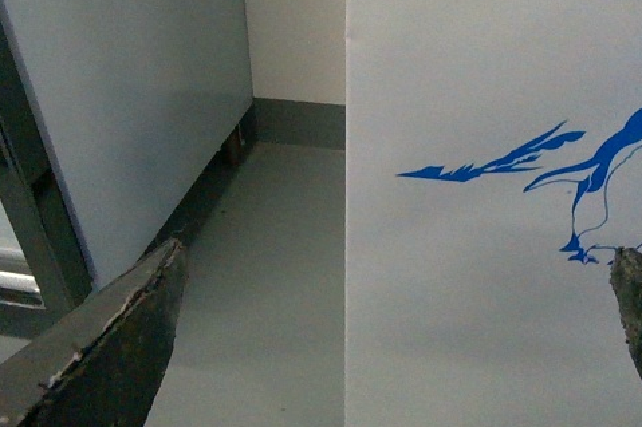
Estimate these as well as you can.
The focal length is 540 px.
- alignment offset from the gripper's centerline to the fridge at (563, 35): 0.110 metres right, 0.023 metres down
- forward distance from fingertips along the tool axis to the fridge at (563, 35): 0.211 metres
